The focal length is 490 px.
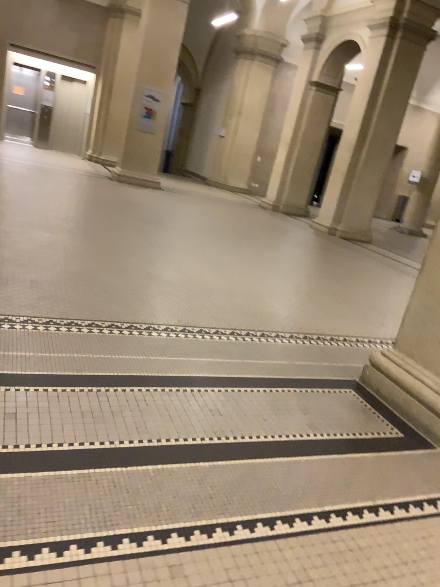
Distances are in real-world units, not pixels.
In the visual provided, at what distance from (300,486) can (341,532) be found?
0.81ft

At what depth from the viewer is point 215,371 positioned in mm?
2850

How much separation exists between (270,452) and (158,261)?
2.94m

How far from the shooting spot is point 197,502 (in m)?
1.76

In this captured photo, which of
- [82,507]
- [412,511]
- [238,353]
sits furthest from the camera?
[238,353]

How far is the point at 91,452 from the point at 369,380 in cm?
184

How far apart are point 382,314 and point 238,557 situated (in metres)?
3.68

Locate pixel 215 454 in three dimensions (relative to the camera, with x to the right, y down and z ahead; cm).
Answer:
(-2, 71, 207)

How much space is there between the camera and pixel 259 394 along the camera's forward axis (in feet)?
8.88

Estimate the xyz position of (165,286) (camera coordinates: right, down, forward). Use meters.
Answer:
(-0.46, 0.00, 4.15)

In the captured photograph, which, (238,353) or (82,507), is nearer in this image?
(82,507)

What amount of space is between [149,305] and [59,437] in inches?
70.7

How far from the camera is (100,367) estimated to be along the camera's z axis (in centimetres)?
258

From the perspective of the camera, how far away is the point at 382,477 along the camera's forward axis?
2.18 metres

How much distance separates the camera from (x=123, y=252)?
485cm

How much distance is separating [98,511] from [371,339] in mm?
2910

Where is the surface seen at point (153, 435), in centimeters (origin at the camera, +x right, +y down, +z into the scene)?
(-28, 63, 209)

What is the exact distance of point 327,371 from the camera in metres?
3.23

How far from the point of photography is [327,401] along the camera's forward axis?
9.22ft

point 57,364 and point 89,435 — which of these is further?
point 57,364

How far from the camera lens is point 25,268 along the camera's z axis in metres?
3.83

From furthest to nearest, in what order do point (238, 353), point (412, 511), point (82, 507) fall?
point (238, 353) > point (412, 511) > point (82, 507)
